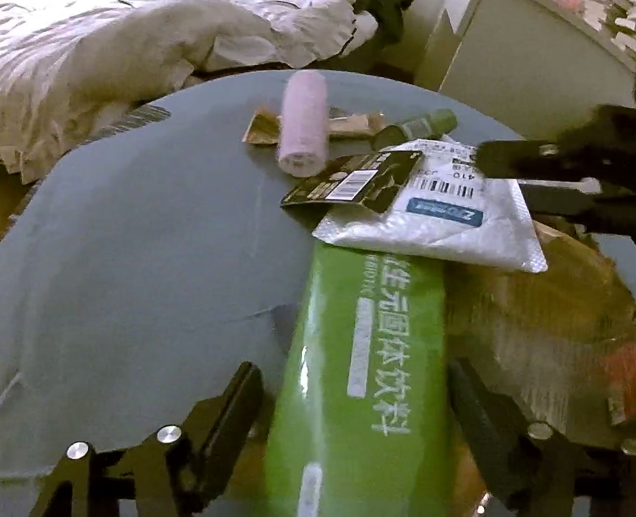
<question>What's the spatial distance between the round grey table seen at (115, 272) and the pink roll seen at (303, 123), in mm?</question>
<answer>124 mm.</answer>
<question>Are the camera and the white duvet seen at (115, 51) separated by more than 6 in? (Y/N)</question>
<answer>Y.</answer>
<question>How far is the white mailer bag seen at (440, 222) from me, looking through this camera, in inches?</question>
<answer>5.3 in.</answer>
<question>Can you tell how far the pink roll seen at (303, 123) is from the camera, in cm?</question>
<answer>18.0 cm.</answer>
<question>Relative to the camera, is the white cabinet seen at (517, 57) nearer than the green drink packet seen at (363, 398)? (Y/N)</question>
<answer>N.</answer>
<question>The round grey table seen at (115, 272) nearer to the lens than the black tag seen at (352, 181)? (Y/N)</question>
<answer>Y.</answer>
